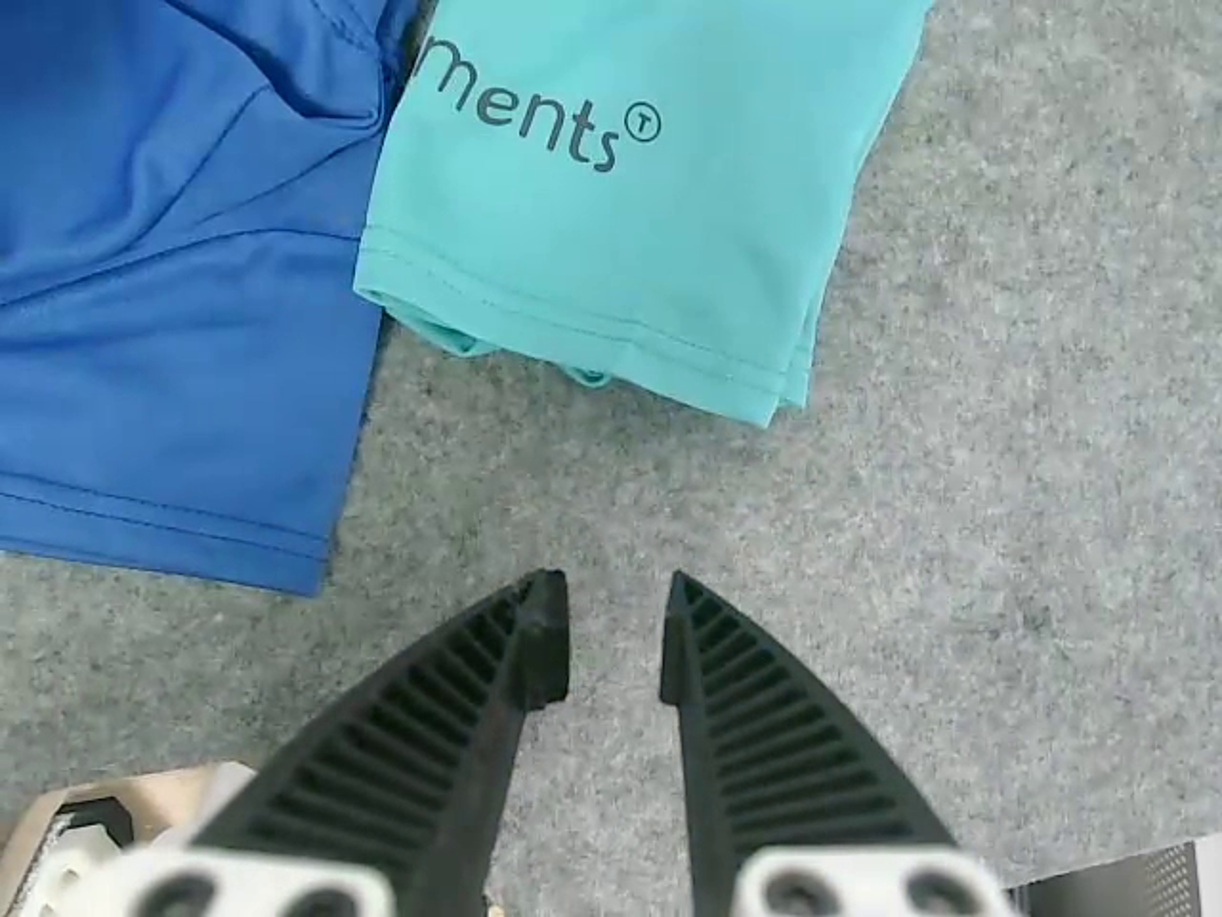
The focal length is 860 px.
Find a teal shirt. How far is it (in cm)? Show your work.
Location: (631, 209)
Endpoints: (398, 109), (848, 213)
Size in pixels = sqrt((848 - 398)^2 + (213 - 109)^2) = 462 px
Actual size: about 13.5 cm
Depth = focal length * actual size / size in pixels = 860 * 13.5 / 462 = 25.1 cm
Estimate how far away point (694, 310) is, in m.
0.251
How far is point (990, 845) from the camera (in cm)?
32.2
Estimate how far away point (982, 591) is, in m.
0.317
